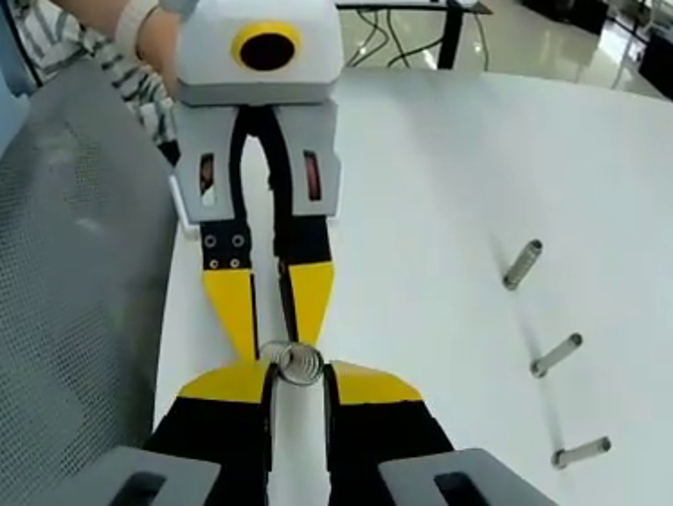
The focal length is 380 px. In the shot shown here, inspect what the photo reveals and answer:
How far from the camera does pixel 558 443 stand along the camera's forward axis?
24.1cm

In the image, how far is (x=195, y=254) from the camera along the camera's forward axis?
32.4 centimetres

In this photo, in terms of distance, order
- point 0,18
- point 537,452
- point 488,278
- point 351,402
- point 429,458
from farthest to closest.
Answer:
point 488,278 > point 537,452 > point 0,18 > point 351,402 > point 429,458

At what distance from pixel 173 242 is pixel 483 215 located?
0.317 metres

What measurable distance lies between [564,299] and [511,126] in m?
0.281

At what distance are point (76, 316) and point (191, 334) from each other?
9.1 centimetres

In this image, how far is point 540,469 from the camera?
22.9 centimetres

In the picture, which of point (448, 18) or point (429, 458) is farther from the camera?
point (448, 18)

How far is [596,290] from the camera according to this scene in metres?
0.330

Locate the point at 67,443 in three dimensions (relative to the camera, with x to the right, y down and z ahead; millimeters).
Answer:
(-169, 136, 184)

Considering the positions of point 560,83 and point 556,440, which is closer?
point 556,440

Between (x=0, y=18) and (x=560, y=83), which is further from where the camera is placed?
(x=560, y=83)

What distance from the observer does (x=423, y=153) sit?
43.2cm

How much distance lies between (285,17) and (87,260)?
23.8 cm

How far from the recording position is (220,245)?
0.170 meters

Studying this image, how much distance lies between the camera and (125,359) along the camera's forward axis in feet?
0.853

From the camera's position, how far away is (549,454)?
0.236m

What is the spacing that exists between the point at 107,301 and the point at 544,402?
0.357 meters

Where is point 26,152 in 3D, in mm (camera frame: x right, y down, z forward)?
(-220, -65, 198)

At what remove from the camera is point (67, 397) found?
199 mm

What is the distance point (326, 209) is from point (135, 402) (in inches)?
8.55

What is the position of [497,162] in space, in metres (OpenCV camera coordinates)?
(0.202, -0.105, 0.435)

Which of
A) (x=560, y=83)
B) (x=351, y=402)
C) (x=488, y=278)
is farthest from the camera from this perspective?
(x=560, y=83)
